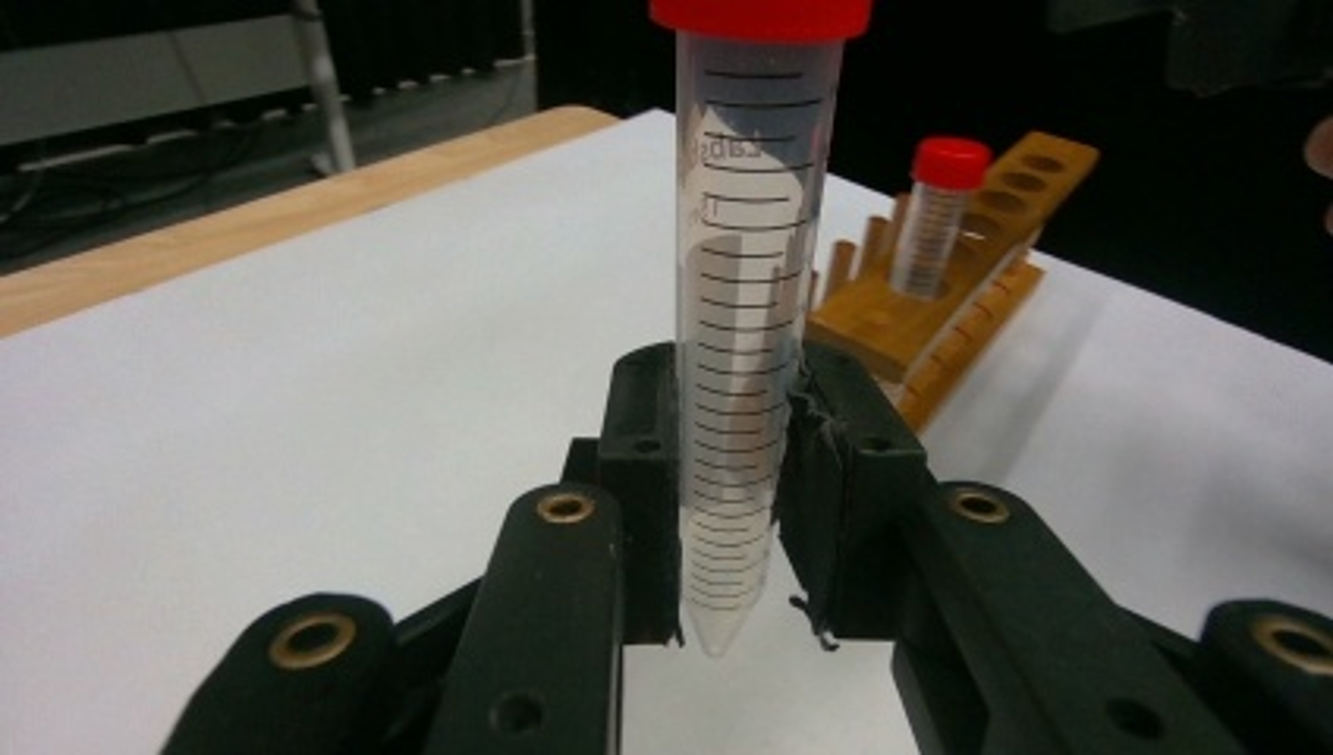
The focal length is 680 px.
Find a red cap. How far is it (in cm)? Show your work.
Pixel: (951, 165)
Edge pixels: (916, 162), (988, 162)
Apparent size = 988 - 916 = 72 px
True size ≈ 2.1 cm
Distance = focal length × true size / apparent size = 680 × 2.1 / 72 = 19.8 cm
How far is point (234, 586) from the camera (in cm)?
22.3
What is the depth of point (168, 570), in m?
0.23
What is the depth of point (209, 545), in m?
0.23
